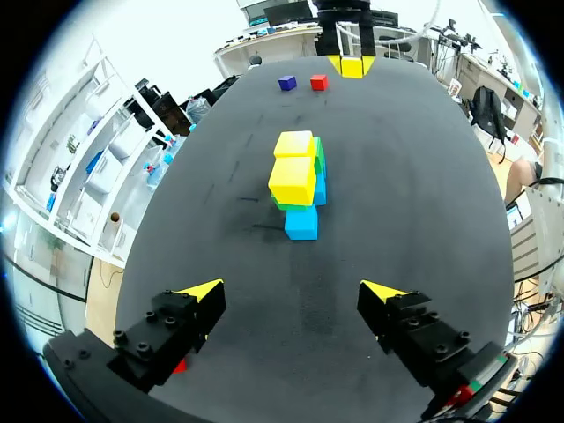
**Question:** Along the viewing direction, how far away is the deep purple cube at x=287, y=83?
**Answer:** around 36.3 centimeters

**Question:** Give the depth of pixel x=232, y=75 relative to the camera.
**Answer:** around 224.1 centimeters

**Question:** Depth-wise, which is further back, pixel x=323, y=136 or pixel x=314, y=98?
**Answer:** pixel x=314, y=98

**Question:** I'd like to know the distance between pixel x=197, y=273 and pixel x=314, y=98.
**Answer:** around 39.4 centimeters

